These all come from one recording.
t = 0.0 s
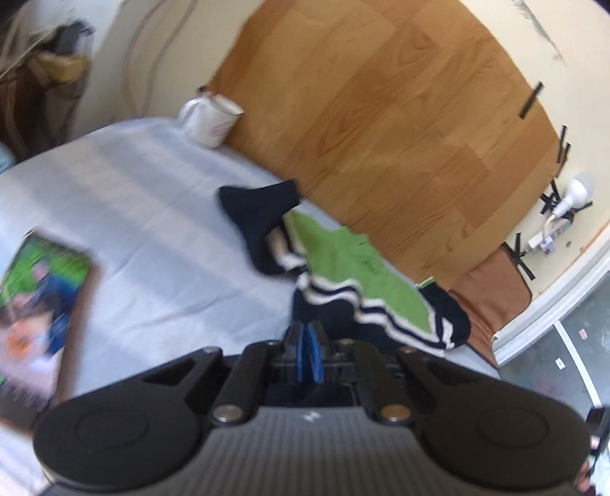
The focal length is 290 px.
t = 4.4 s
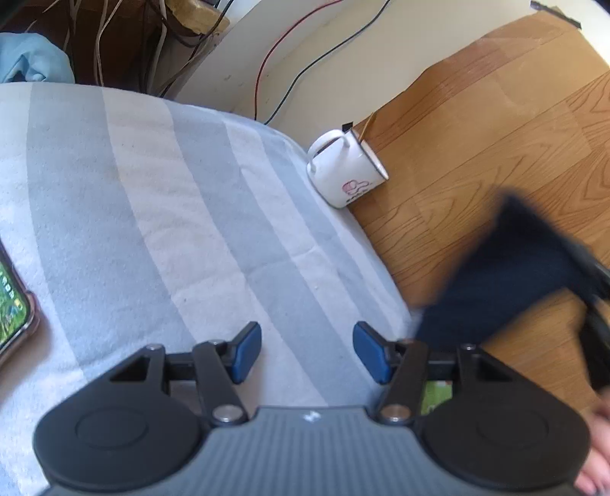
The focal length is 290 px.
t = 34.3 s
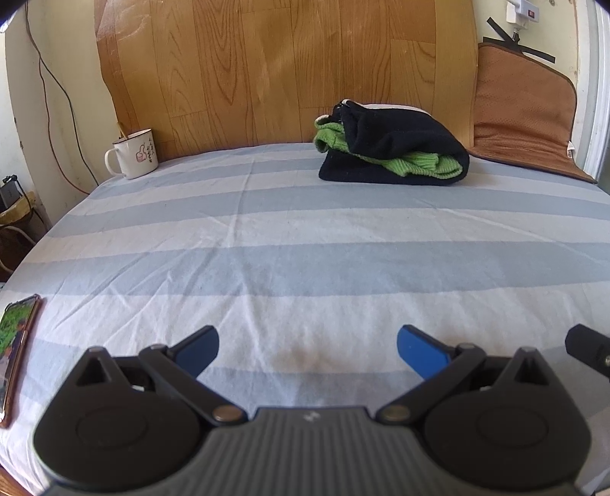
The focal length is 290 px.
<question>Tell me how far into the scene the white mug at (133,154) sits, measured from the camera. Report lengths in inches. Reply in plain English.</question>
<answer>Roughly 18.0 in from the viewpoint.</answer>
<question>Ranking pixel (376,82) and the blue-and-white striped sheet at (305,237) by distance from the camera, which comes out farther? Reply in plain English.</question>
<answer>I'd go with pixel (376,82).</answer>
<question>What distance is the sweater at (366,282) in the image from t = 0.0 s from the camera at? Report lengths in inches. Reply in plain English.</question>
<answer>About 18.7 in.</answer>
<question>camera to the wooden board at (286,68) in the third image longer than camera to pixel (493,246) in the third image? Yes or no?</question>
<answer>yes</answer>
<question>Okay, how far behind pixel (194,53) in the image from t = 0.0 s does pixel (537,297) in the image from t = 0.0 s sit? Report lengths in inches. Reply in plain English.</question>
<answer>Estimated 12.9 in.</answer>
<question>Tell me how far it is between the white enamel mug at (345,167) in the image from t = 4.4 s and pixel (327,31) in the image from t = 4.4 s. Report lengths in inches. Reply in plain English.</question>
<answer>Estimated: 11.0 in.</answer>
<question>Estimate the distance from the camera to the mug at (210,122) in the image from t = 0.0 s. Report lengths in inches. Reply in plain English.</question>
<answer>About 17.7 in from the camera.</answer>
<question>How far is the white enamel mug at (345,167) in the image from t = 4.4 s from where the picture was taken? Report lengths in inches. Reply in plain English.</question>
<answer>Maybe 13.8 in.</answer>
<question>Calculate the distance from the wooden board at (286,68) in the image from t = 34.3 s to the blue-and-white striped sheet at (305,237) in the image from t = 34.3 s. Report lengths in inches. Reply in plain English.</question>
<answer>I'd say 15.0 in.</answer>
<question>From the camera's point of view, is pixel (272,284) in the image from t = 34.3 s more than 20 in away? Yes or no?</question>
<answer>no</answer>
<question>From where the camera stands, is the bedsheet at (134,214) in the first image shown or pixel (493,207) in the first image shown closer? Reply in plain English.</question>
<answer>The bedsheet at (134,214) in the first image shown is closest.</answer>
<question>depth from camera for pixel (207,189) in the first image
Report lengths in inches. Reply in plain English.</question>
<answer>It's 15.2 in away.</answer>
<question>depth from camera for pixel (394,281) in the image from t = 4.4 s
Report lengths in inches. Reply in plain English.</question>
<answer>17.4 in, roughly.</answer>
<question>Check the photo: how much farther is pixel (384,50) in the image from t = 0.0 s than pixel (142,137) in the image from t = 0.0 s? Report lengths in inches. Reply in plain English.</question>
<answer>Roughly 2.4 in farther from the camera.</answer>
